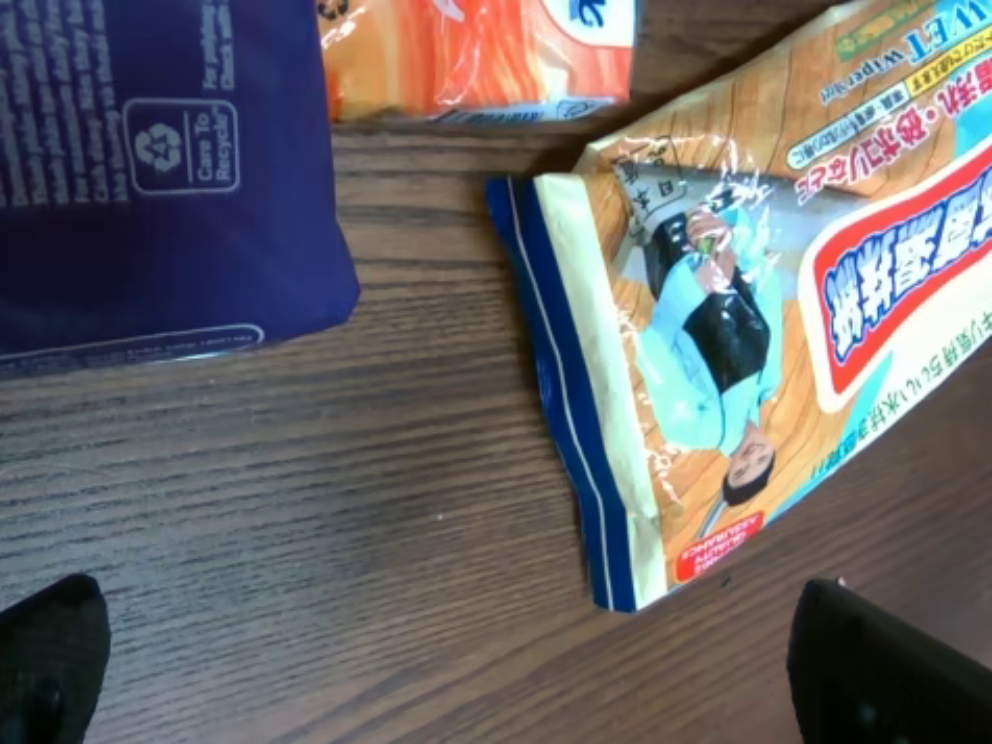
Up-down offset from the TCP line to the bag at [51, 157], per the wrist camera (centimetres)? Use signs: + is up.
6.3
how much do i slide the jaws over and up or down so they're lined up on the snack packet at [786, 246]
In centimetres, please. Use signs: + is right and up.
(8.4, 2.9)
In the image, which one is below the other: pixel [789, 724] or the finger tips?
pixel [789, 724]
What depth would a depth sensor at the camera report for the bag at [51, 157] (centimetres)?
6.5
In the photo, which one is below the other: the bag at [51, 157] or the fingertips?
the fingertips
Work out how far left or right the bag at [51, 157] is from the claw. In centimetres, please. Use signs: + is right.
-3.7
